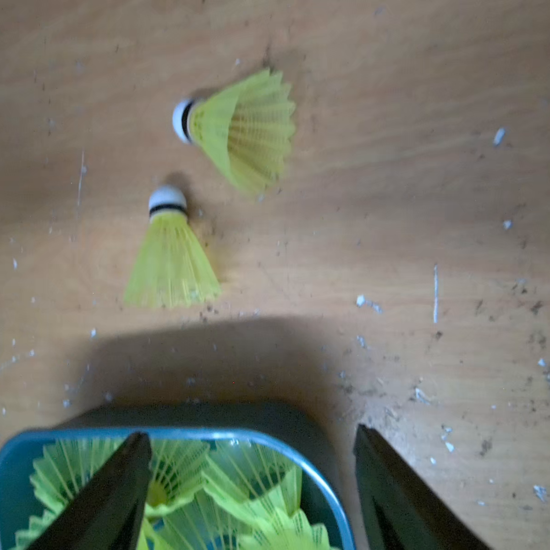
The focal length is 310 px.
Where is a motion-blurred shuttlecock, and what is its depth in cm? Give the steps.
Location: (253, 478)
Endpoints: (206, 470), (299, 498)
Size in pixels = √((299 − 206)² + (498 − 470)²) = 97 px
Actual size ≈ 5.6 cm
Depth = focal length × actual size / size in pixels = 310 × 5.6 / 97 = 17.9 cm
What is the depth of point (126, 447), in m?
0.089
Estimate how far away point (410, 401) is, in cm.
18.7
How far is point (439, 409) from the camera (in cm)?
18.2
